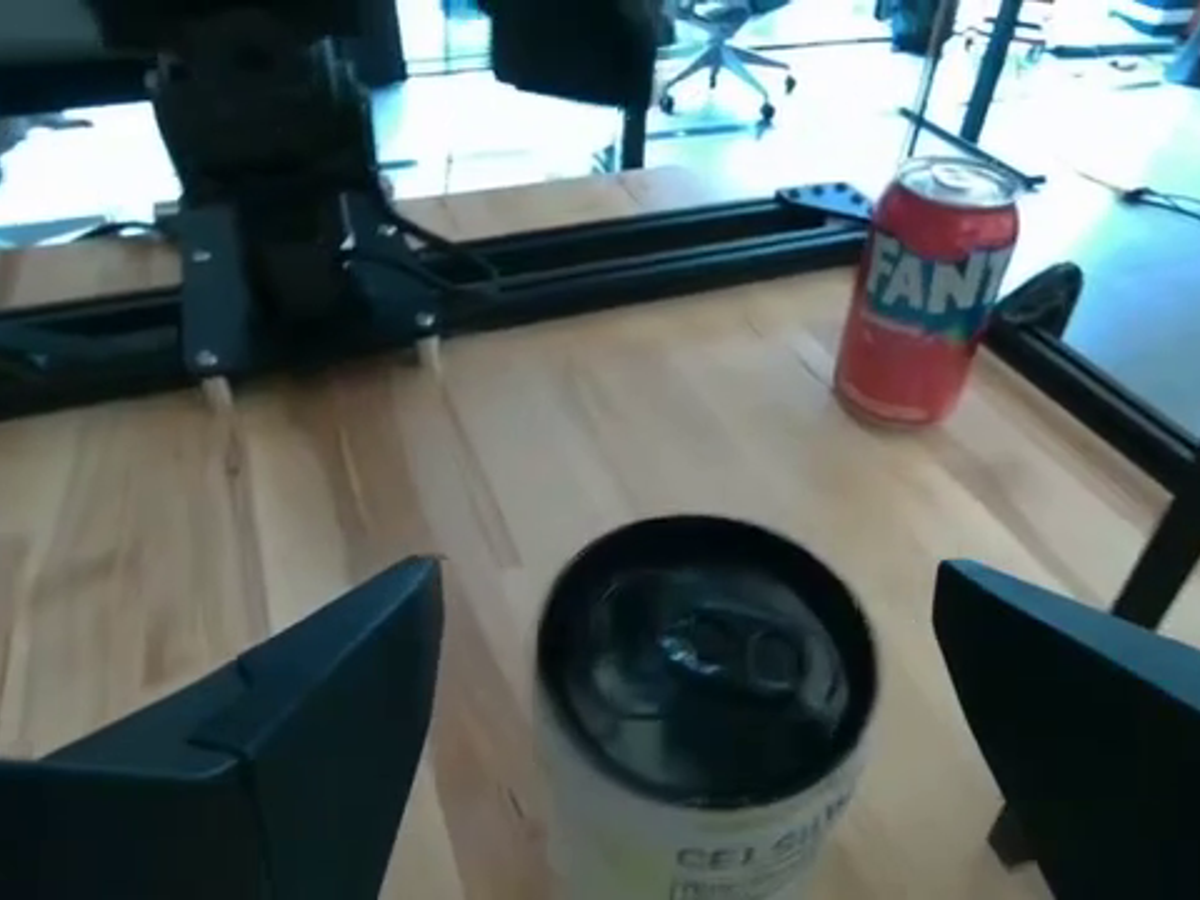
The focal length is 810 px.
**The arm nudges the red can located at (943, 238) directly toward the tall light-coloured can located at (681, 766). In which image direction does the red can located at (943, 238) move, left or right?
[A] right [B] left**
B

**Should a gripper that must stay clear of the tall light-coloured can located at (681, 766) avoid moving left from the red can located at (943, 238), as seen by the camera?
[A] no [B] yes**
B

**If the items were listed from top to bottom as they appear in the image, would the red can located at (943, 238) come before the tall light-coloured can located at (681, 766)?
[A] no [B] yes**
B

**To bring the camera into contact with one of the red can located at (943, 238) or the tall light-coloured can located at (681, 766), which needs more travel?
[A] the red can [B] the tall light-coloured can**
A

